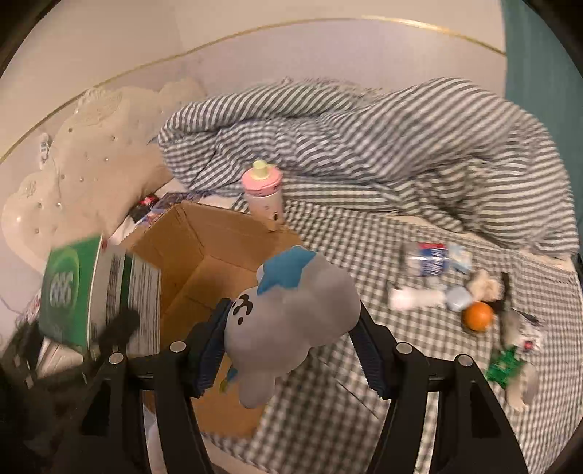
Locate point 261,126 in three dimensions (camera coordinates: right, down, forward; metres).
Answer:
(-0.075, -0.292, 0.498)

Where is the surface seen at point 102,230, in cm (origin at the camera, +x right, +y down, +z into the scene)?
(-63.6, -4.8, 55.6)

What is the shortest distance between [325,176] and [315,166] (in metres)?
0.04

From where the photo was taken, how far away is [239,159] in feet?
1.83

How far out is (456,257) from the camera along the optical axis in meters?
0.36

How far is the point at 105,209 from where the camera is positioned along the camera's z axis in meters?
0.57

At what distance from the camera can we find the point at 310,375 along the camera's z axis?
0.929 feet

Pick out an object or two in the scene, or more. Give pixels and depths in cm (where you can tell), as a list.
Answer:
- blue star (285, 271): 8.7 cm
- green packet (504, 364)
- white tube (415, 299): 31.4 cm
- orange ball (478, 316): 25.7 cm
- pink bottle (262, 194): 43.1 cm
- plastic bottle (426, 259): 33.2 cm

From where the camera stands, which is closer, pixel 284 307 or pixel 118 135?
pixel 284 307

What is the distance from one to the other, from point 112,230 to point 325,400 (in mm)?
781

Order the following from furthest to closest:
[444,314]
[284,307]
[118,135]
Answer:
[118,135]
[444,314]
[284,307]

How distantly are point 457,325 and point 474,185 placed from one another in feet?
0.90

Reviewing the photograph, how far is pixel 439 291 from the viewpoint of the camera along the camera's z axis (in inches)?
12.85

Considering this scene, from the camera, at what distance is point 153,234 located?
333 millimetres

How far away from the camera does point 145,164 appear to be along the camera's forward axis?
27.36 inches

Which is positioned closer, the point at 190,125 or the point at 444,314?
the point at 444,314

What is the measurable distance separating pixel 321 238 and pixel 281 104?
34.7cm

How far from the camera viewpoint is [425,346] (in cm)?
28.0
